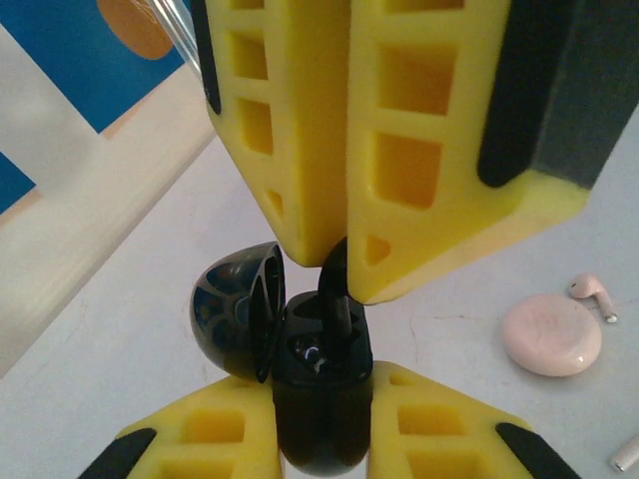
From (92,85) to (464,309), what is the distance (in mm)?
632

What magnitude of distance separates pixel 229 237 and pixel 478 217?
0.45 metres

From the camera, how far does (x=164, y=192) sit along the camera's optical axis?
0.70 metres

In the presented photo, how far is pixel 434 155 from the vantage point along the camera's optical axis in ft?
0.18

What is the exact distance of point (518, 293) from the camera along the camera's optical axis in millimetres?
259

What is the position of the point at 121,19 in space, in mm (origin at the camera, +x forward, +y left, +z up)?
(651, 333, 368)

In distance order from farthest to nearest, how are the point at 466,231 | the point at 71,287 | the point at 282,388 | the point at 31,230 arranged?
1. the point at 71,287
2. the point at 31,230
3. the point at 282,388
4. the point at 466,231

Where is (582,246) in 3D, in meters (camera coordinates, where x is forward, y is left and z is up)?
(0.264, -0.178, -0.005)

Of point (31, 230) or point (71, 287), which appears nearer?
point (31, 230)

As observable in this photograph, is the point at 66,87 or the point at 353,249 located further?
the point at 66,87

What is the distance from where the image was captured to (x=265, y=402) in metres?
0.07

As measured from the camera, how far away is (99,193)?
0.60 meters

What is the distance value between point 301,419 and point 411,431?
0.063ft

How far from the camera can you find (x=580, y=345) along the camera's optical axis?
0.20 meters

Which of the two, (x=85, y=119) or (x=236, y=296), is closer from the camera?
(x=236, y=296)

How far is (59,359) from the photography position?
0.44 metres

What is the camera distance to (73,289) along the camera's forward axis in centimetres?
55.9

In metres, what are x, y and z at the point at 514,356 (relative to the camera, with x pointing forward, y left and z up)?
(0.223, -0.111, -0.067)

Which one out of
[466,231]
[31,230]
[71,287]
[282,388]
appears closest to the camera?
[466,231]

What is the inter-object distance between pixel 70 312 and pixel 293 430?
54.1 centimetres

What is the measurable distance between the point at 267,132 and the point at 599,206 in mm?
295

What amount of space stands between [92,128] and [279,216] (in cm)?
64.7

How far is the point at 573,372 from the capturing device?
205 millimetres
